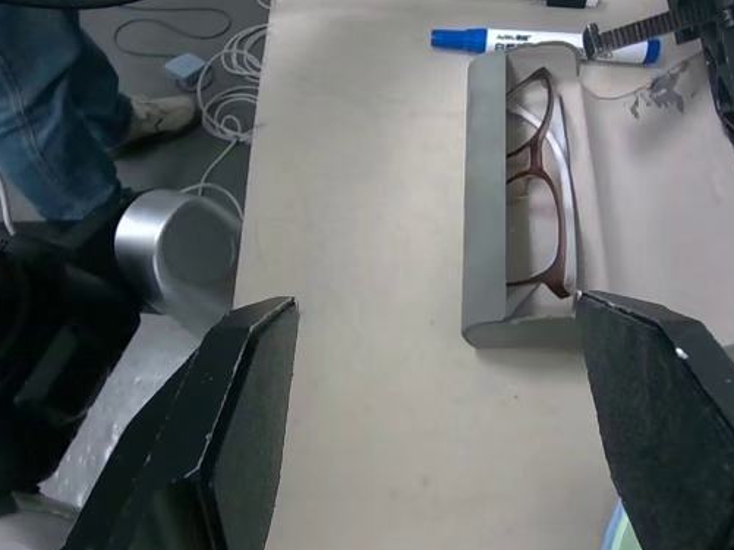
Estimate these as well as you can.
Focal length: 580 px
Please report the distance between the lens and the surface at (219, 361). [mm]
75 millimetres.

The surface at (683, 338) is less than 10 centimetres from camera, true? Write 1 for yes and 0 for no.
1

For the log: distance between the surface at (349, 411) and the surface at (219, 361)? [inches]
6.7 inches.

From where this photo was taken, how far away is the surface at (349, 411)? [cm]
23.9 centimetres.

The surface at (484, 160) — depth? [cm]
27.0 centimetres.

